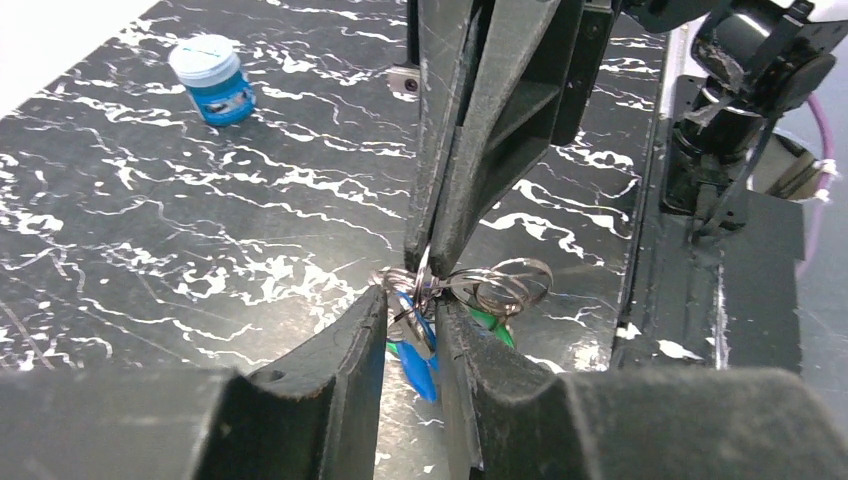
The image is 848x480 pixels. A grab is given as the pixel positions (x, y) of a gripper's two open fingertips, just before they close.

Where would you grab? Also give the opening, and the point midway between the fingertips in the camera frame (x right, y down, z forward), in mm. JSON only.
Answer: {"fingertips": [[174, 92], [250, 64]], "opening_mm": 84, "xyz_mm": [-217, -178, 459]}

